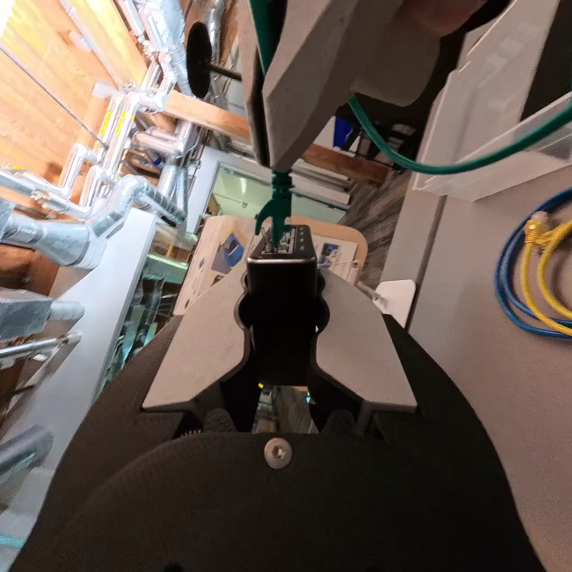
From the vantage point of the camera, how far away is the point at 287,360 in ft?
0.358

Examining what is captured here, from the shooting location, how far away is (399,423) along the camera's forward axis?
2.31 inches

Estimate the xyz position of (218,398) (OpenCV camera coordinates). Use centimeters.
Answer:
(-1.9, 3.1, 6.6)

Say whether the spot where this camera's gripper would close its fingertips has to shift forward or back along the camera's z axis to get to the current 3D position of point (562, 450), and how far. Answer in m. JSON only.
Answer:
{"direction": "forward", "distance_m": 0.066}

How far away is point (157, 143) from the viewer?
9.588ft

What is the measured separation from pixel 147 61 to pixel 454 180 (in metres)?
3.753

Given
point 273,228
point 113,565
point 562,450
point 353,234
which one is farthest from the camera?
point 353,234

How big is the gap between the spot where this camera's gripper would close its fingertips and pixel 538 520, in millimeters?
315

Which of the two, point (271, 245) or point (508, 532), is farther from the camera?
point (271, 245)

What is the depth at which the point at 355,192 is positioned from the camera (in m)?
4.253

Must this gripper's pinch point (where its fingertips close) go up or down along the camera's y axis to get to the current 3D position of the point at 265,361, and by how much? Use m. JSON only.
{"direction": "down", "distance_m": 0.044}

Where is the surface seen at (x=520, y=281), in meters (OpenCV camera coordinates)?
(0.284, -0.006, 0.291)

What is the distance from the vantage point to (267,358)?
0.109m

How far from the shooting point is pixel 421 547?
0.039 m

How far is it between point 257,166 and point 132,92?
78.33 inches

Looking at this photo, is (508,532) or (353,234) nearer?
(508,532)

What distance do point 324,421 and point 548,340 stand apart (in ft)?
0.809

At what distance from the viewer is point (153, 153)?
3.261 m

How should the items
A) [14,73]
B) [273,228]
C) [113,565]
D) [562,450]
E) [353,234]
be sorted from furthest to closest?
[14,73], [353,234], [562,450], [273,228], [113,565]

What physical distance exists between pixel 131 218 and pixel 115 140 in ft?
2.533

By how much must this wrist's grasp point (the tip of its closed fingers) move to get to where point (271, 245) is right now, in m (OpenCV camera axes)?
(-0.006, -0.008, -0.041)

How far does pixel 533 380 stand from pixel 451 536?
312mm

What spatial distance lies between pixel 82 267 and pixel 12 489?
7.443ft

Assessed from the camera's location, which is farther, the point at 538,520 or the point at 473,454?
the point at 538,520

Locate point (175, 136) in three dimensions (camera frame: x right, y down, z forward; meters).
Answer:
(-1.416, -1.903, 3.062)

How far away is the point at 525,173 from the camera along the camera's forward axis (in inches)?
12.13

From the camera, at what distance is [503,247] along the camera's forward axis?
0.314 metres
